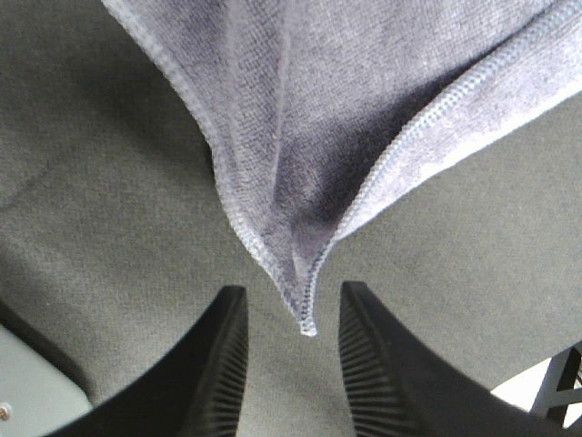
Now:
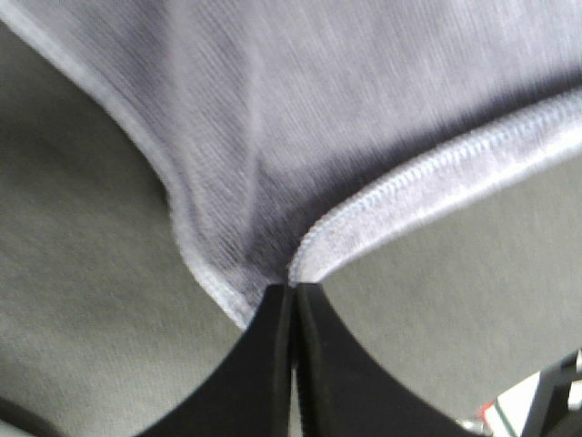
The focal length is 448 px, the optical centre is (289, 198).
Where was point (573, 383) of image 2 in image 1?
[569, 405]
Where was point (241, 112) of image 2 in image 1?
[276, 92]
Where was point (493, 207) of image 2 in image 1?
[482, 196]
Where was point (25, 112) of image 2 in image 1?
[110, 79]
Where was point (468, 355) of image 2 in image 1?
[460, 344]
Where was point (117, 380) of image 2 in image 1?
[145, 330]
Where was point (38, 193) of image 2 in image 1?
[109, 148]
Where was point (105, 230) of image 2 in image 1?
[156, 186]
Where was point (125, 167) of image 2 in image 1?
[179, 131]
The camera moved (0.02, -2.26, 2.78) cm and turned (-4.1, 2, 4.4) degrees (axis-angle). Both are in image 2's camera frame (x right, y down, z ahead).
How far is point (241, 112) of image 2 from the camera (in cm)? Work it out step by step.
Match in image 1: (276, 92)
Lens distortion: small
Corrected for the turn = (276, 92) rotated by (4.1, -2, -4.4) degrees = (250, 59)
Disparity in y = 59 − 112 = -53 px
Pixels from centre = 59 − 198 = -139 px
Depth = (focal length × move down − pixels from centre × move ahead) / disparity = (448 × (-2.26) − (-139) × 2.78) / (-53) = (-1012.48 − (-386.42)) / (-53) = -626.06 / (-53) = 11.8 cm
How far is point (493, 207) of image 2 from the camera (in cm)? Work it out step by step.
Match in image 1: (482, 196)
Lens distortion: small
Corrected for the turn = (482, 196) rotated by (4.1, -2, -4.4) degrees = (463, 150)
Disparity in y = 150 − 207 = -57 px
Pixels from centre = 150 − 198 = -48 px
Depth = (focal length × move down − pixels from centre × move ahead) / disparity = (448 × (-2.26) − (-48) × 2.78) / (-57) = (-1012.48 − (-133.44)) / (-57) = -879.04 / (-57) = 15.4 cm
